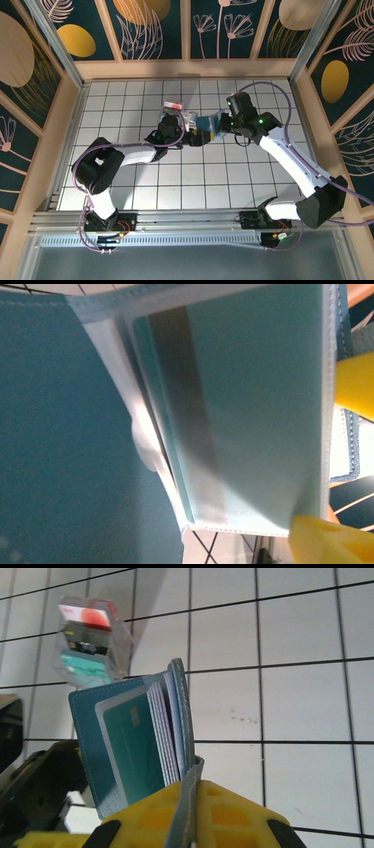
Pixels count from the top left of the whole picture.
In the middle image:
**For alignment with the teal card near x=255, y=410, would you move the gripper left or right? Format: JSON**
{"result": "right"}

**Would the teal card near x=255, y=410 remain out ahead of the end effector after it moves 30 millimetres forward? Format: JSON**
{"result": false}

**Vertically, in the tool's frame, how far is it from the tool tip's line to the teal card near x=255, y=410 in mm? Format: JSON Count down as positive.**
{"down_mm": -41}

